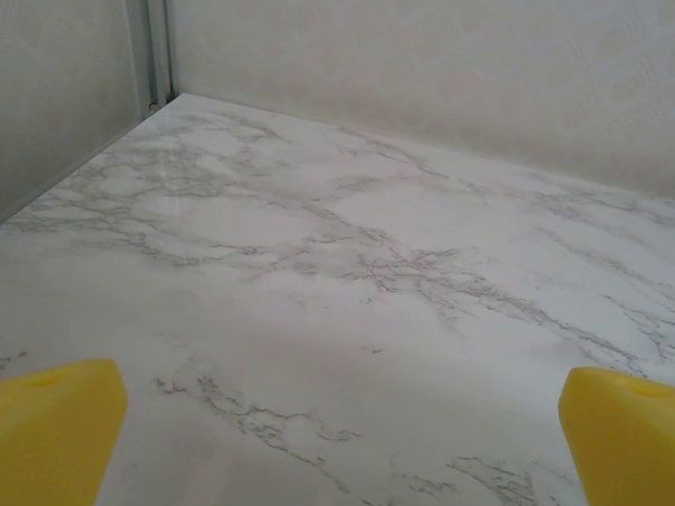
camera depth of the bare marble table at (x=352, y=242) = 12.1 inches.
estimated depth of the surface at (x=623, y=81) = 16.0 inches.
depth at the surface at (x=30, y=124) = 13.6 inches.
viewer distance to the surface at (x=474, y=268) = 12.1 inches.
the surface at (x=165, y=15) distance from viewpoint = 17.6 inches.
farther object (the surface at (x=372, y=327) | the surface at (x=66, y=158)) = The surface at (x=66, y=158).
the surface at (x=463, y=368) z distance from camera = 9.3 inches.
